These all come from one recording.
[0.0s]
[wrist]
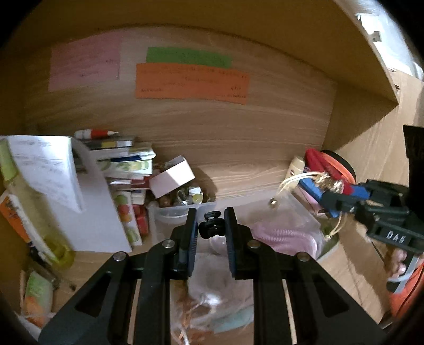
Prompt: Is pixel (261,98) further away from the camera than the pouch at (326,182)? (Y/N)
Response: Y

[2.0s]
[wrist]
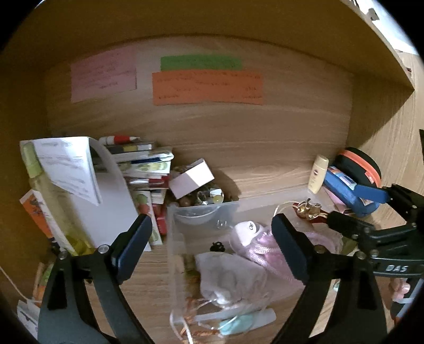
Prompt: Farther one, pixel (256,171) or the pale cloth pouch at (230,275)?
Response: pixel (256,171)

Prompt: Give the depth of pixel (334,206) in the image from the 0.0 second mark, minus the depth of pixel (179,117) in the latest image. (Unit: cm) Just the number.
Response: -15.1

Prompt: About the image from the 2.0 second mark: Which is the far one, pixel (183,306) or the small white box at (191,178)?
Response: small white box at (191,178)

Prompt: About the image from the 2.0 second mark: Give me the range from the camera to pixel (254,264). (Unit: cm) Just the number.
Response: 15.9

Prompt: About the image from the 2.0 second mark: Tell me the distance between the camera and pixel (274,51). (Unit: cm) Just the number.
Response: 24.1

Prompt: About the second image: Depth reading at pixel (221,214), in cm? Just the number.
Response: 25.7

